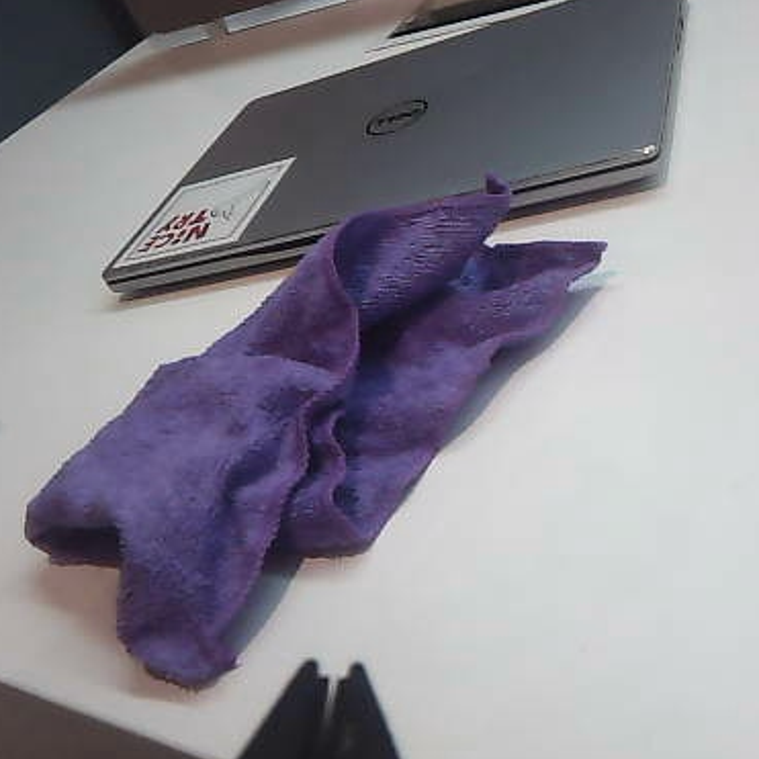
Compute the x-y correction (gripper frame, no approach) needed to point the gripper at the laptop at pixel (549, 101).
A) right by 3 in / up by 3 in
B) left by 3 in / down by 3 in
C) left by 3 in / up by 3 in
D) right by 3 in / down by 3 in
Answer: D
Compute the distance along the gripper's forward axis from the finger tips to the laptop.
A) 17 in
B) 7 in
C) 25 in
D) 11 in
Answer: A
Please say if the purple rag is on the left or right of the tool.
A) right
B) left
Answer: B
